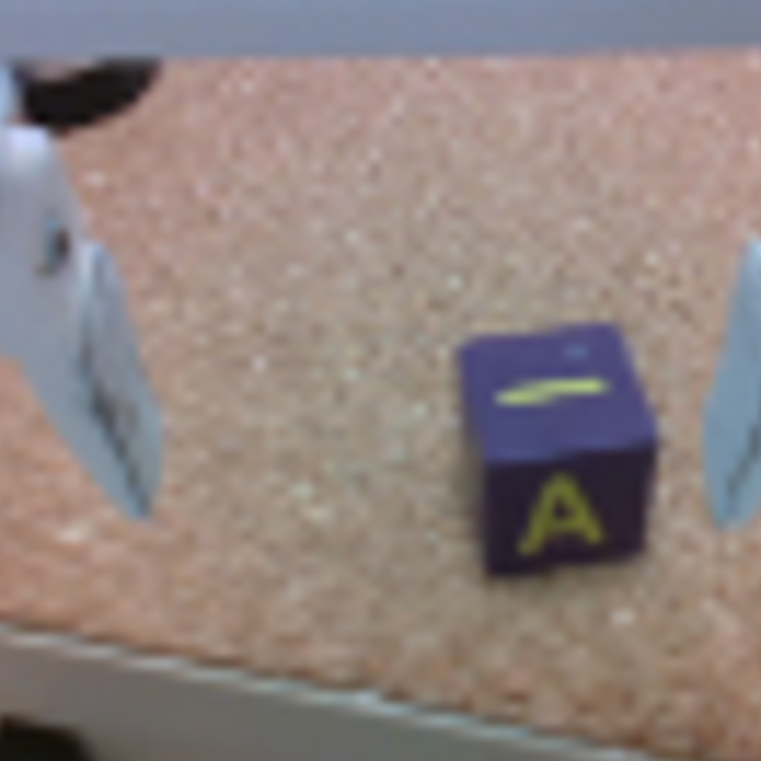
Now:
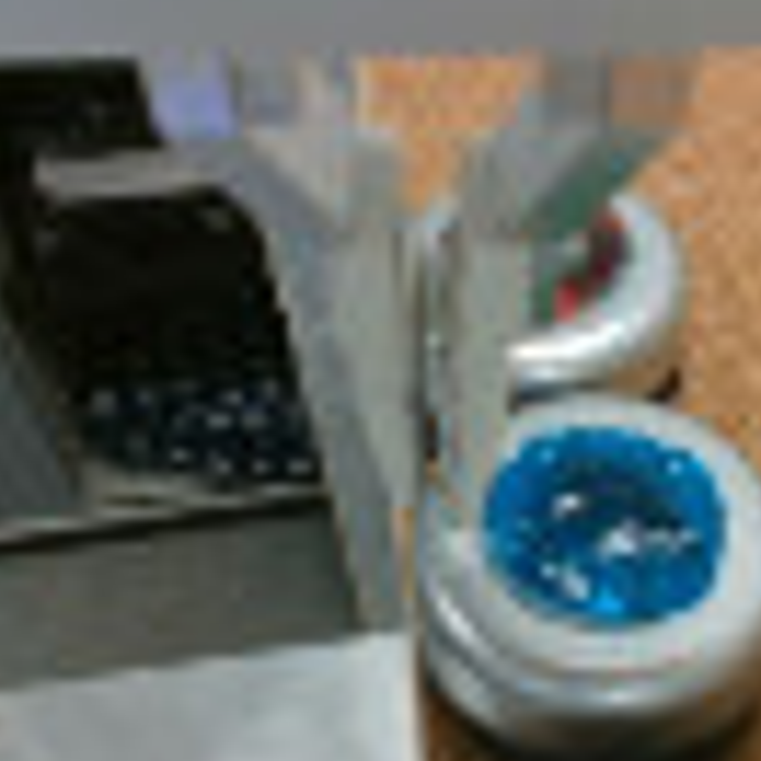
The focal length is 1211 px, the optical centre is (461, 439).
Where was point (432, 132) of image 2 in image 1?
out of view
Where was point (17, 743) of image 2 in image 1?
out of view
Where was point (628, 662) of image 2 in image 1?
out of view
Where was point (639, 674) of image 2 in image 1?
out of view
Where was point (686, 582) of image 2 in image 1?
out of view
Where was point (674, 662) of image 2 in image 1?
out of view
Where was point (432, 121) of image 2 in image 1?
out of view
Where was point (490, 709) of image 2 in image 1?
out of view
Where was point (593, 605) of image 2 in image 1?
out of view
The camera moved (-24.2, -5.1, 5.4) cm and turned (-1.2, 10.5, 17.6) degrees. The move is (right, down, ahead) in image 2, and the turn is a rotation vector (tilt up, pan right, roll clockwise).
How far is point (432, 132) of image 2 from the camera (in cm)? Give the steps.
Match in image 1: out of view, so can't triangulate
Depth by eye ≈ 36.1 cm
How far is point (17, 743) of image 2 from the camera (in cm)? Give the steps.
Match in image 1: out of view, so can't triangulate
Depth by eye ≈ 72.6 cm
